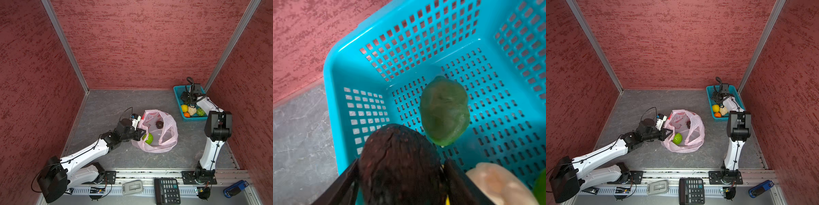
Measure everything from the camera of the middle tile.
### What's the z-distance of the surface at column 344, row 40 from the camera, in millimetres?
138 mm

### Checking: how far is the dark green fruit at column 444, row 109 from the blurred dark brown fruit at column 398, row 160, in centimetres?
8.6 cm

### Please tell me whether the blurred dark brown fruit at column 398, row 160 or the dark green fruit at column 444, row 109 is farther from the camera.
the dark green fruit

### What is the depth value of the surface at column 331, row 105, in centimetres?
12.4 cm

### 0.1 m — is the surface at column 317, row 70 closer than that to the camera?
no

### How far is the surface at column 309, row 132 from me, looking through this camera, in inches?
10.2 in

